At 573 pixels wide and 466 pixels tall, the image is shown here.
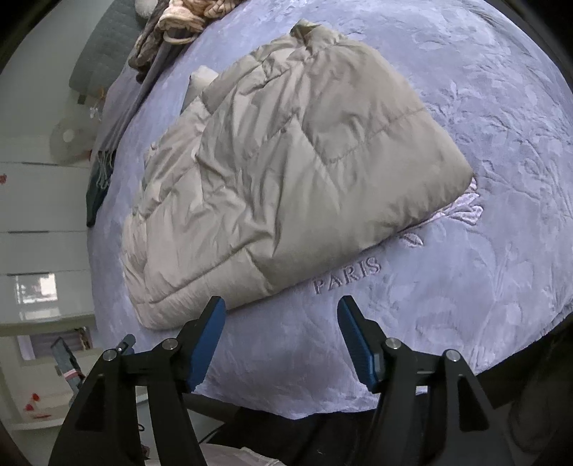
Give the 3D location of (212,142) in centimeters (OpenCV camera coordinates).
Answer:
(-7.3, -10.5, 20.5)

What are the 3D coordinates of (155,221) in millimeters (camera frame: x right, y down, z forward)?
(-172, -29, 263)

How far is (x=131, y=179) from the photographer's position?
514 mm

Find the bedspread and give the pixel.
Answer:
[483, 179]

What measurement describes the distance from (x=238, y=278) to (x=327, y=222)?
9.0 cm

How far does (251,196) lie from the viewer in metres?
0.172

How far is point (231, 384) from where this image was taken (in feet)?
0.806

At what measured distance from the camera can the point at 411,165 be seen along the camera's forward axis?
103 millimetres

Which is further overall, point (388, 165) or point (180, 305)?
point (180, 305)

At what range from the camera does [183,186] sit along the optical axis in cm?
23.4

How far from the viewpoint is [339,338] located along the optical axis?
0.173 metres

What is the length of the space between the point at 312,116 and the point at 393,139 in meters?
0.060

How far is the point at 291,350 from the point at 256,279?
0.283ft

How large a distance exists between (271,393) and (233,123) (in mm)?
292

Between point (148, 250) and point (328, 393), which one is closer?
point (328, 393)

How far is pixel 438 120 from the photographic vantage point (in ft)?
0.477

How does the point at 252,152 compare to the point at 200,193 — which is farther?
the point at 200,193

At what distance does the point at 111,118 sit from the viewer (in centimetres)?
75.5
